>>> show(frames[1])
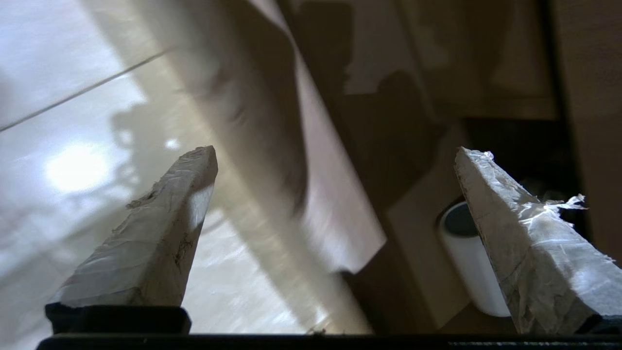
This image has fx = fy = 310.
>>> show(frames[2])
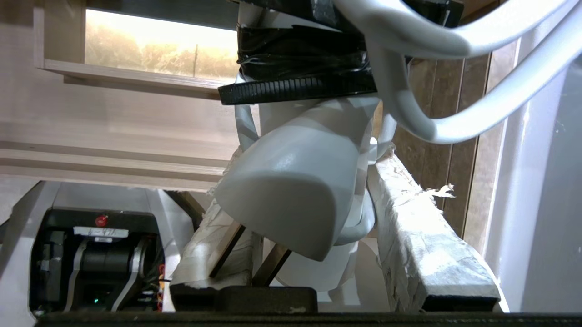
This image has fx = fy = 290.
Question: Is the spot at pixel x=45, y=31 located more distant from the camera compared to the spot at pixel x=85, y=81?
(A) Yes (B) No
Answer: (B) No

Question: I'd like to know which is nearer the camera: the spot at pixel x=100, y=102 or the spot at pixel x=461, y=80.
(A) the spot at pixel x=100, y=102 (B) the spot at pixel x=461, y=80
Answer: (B) the spot at pixel x=461, y=80

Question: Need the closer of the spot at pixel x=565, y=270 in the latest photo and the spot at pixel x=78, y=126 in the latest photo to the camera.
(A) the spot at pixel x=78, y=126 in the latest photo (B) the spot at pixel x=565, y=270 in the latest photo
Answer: (B) the spot at pixel x=565, y=270 in the latest photo

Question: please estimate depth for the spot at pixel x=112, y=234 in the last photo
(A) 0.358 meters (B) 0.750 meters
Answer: (B) 0.750 meters

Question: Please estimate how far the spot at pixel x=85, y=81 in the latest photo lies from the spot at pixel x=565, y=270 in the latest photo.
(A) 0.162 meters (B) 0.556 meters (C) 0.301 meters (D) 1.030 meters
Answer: (D) 1.030 meters

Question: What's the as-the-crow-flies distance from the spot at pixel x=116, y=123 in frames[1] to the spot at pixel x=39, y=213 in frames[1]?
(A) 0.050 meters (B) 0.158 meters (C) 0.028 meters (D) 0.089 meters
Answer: (B) 0.158 meters

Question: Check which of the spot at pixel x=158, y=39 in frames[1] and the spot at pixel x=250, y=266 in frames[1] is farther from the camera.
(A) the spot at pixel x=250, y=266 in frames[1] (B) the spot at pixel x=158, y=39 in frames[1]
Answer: (A) the spot at pixel x=250, y=266 in frames[1]

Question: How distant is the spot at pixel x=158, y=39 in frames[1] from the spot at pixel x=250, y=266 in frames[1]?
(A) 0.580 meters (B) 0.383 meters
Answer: (B) 0.383 meters

